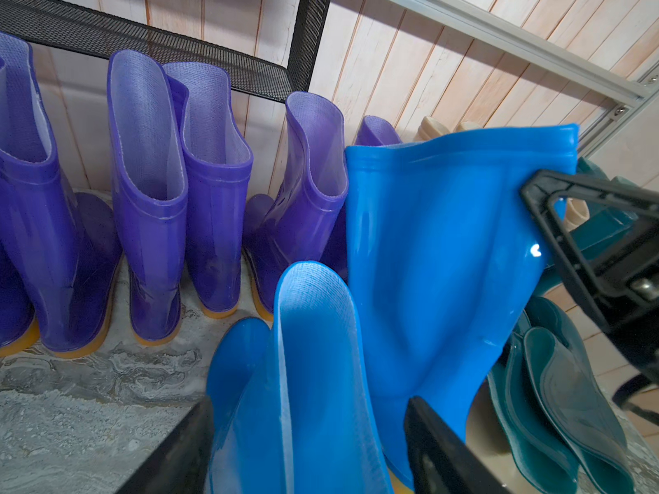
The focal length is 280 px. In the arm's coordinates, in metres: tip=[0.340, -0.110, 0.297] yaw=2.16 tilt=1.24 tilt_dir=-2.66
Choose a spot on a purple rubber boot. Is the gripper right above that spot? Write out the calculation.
Purple rubber boot: at (287, 227)
Spot straight below the gripper: (235, 491)
Gap right in the picture ≈ 0.003 m
Gap up in the picture ≈ 0.179 m
Picture right, in the arm's axes = (cos(yaw), sin(yaw)) = (cos(2.16), sin(2.16)) = (-0.556, 0.831)
Picture up, in the arm's axes = (-sin(yaw), cos(yaw)) = (-0.831, -0.556)
Move = gap right × picture right + gap up × picture up = 0.003 × (-0.556, 0.831) + 0.179 × (-0.831, -0.556) = (-0.150, -0.097) m
Goal = tip + move = (0.340, -0.110) + (-0.150, -0.097) = (0.190, -0.207) m
Distance to move = √((-0.150)² + (-0.097)²) = 0.179 m
Lined up (within 0.02 m)? 0.179 ≥ 0.02, so no
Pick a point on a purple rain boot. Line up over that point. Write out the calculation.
Purple rain boot: at (207, 220)
Spot straight below the gripper: (235, 491)
Gap right in the picture ≈ -0.068 m
Gap up in the picture ≈ 0.152 m
Picture right, in the arm's axes = (cos(yaw), sin(yaw)) = (cos(2.16), sin(2.16)) = (-0.556, 0.831)
Picture up, in the arm's axes = (-sin(yaw), cos(yaw)) = (-0.831, -0.556)
Move = gap right × picture right + gap up × picture up = -0.068 × (-0.556, 0.831) + 0.152 × (-0.831, -0.556) = (-0.089, -0.141) m
Goal = tip + move = (0.340, -0.110) + (-0.089, -0.141) = (0.251, -0.251) m
Distance to move = √((-0.089)² + (-0.141)²) = 0.167 m
Lined up to begin with (within 0.02 m)? 0.167 ≥ 0.02, so no
